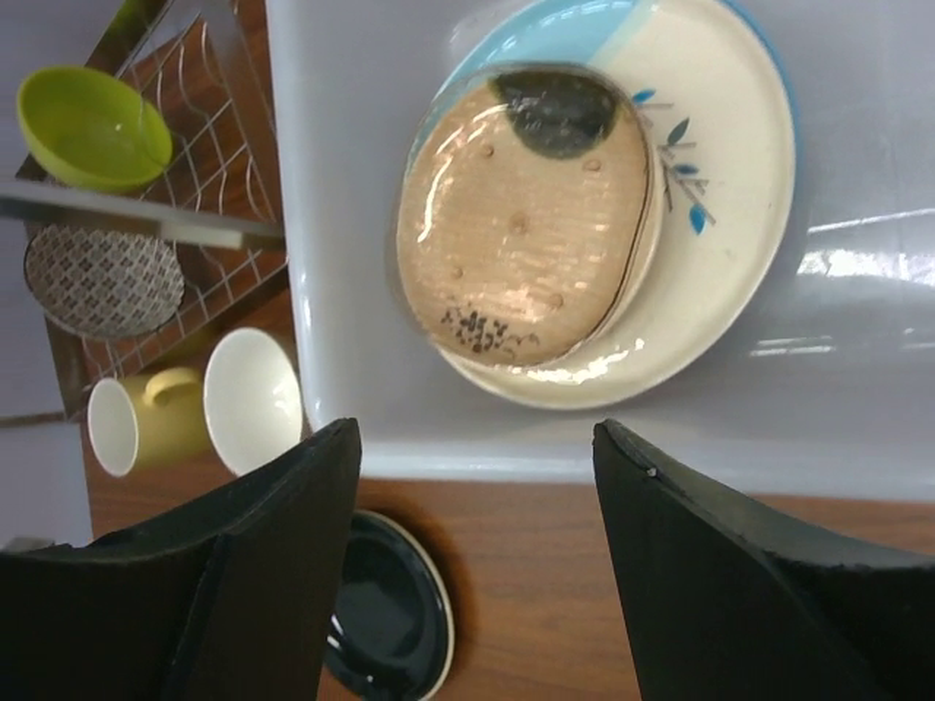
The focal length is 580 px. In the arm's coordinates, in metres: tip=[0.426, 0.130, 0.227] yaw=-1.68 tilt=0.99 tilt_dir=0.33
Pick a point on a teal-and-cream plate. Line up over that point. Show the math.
Teal-and-cream plate: pixel (723, 190)
Where the gripper would land: (636, 395)
Offset right in the image ≈ 0.035 m
Offset up in the image ≈ 0.089 m
Image right, in the arm's axes = (cos(yaw), sin(yaw)) = (cos(-1.68), sin(-1.68)) = (-0.109, -0.994)
Image up, in the arm's axes = (-sin(yaw), cos(yaw)) = (0.994, -0.109)
Move = offset right × image right + offset up × image up = 0.035 × (-0.109, -0.994) + 0.089 × (0.994, -0.109) = (0.085, -0.044) m
Goal = tip + move = (0.426, 0.130) + (0.085, -0.044) = (0.511, 0.086) m
Distance to move = √(0.085² + (-0.044)²) = 0.096 m
Lined up before the move (within 0.02 m)? 0.096 ≥ 0.02, so no
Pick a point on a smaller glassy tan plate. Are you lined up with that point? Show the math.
Smaller glassy tan plate: pixel (526, 241)
Where the gripper would land: (636, 395)
Offset right in the image ≈ -0.059 m
Offset up in the image ≈ 0.076 m
Image right, in the arm's axes = (cos(yaw), sin(yaw)) = (cos(-1.68), sin(-1.68)) = (-0.109, -0.994)
Image up, in the arm's axes = (-sin(yaw), cos(yaw)) = (0.994, -0.109)
Move = offset right × image right + offset up × image up = -0.059 × (-0.109, -0.994) + 0.076 × (0.994, -0.109) = (0.082, 0.050) m
Goal = tip + move = (0.426, 0.130) + (0.082, 0.050) = (0.508, 0.180) m
Distance to move = √(0.082² + 0.050²) = 0.096 m
Lined up (within 0.02 m)? 0.096 ≥ 0.02, so no
